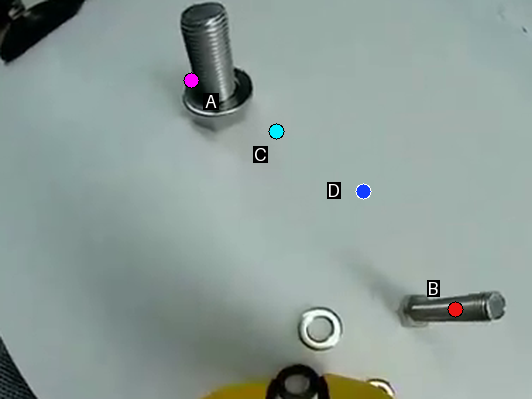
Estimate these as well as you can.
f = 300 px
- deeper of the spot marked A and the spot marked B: The spot marked A.
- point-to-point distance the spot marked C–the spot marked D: 5.5 centimetres.
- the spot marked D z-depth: 14.4 centimetres.
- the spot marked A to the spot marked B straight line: 15.8 centimetres.
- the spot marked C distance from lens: 15.7 centimetres.
